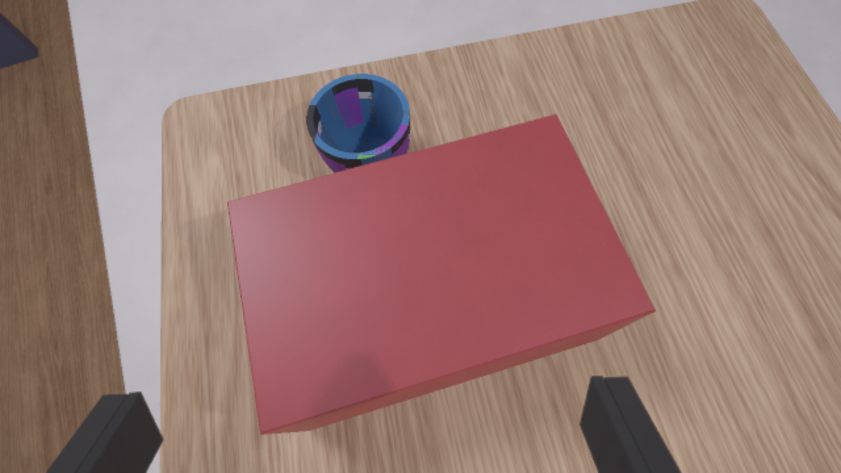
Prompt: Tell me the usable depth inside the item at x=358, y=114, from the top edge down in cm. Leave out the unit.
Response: 4

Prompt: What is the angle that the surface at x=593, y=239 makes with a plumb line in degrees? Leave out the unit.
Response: 90

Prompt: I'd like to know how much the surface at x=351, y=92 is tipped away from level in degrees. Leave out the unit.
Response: 88

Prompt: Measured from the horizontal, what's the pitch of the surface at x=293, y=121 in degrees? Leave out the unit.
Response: 0

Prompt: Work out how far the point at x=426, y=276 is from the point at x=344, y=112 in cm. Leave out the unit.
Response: 14

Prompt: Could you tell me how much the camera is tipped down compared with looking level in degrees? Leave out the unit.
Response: 68

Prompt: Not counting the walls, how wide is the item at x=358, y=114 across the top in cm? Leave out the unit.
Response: 5

